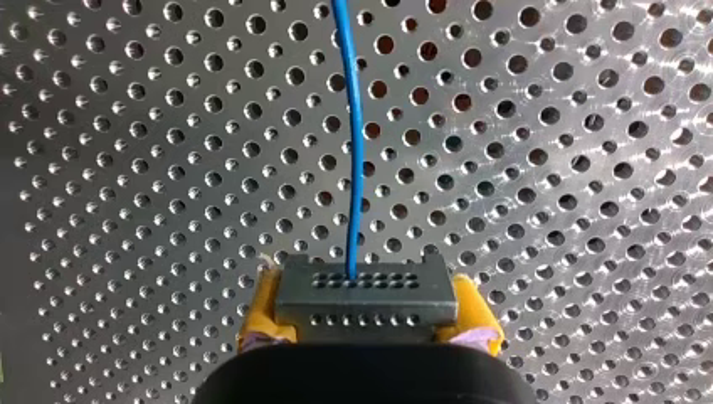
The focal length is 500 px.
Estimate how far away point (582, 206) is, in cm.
25.0
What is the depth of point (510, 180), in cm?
25.0
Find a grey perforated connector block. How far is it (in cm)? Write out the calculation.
Location: (387, 307)
Edges: (276, 297), (454, 297)
Size in the image = 454 − 276 = 178 px
Real size ≈ 4.1 cm
Distance = focal length × real size / size in the image = 500 × 4.1 / 178 = 11.5 cm
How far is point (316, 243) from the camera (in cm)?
27.7
